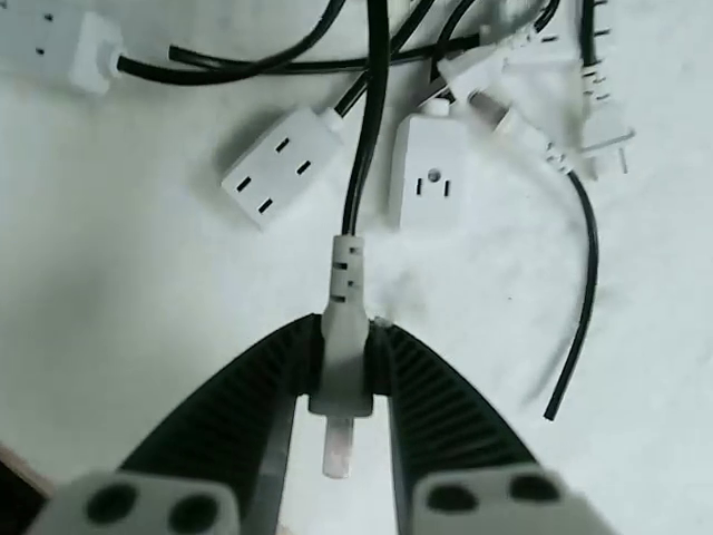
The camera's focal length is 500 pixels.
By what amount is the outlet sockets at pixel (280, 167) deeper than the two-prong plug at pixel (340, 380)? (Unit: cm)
Roughly 7.8 cm

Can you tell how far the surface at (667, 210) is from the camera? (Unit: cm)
Roughly 24.1 cm

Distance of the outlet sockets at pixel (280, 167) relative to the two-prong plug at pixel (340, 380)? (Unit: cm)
Roughly 10.7 cm

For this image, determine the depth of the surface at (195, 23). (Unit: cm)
Roughly 20.3 cm

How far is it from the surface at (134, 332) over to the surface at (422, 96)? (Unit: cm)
Roughly 15.9 cm

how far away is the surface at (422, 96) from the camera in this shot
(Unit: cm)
Roughly 21.1 cm

